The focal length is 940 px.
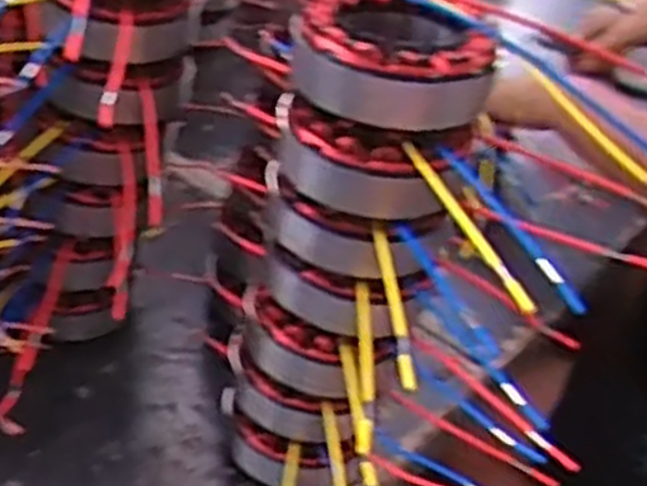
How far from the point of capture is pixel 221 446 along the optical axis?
0.548 m

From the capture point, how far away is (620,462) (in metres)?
0.819

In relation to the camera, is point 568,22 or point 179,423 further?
point 568,22

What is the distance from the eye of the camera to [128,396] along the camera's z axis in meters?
0.571

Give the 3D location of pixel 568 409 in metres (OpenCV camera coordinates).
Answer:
(0.204, 0.141, 0.823)

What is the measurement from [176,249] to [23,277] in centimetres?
13.4

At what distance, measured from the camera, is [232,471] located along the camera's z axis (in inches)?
21.05

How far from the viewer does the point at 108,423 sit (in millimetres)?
552

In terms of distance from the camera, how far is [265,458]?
0.515 m

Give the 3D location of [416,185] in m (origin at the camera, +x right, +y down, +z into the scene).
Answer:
(0.037, -0.023, 0.392)

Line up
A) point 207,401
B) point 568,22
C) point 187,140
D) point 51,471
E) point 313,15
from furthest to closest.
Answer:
point 568,22, point 187,140, point 207,401, point 51,471, point 313,15

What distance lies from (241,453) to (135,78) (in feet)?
0.709

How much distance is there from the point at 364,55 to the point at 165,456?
0.275m

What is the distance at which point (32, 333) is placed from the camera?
19.74 inches

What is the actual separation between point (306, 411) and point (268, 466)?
4.9 cm

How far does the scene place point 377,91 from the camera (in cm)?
40.6

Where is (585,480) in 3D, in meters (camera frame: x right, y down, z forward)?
(0.222, 0.204, 0.838)

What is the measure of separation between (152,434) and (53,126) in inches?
7.42

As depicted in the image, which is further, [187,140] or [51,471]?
[187,140]

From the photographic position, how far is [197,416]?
0.561 meters

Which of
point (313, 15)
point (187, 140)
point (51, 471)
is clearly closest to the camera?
point (313, 15)

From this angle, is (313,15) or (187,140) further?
(187,140)

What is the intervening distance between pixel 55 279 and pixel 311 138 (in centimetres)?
20.6
